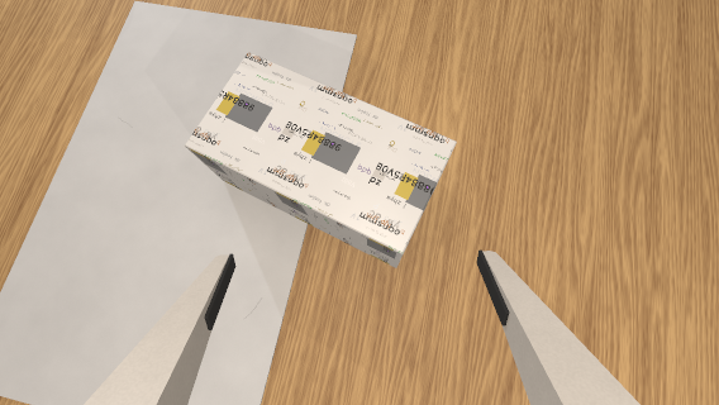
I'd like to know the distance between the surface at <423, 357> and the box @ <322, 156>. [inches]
They're about 6.4 inches apart.
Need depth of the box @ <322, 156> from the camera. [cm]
25.3 centimeters from the camera.
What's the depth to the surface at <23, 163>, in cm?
34.3 centimeters, roughly.
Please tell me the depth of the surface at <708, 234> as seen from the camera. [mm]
About 303 millimeters from the camera.
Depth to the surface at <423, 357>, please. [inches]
Somewhere near 11.3 inches.
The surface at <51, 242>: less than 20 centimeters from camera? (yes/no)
no
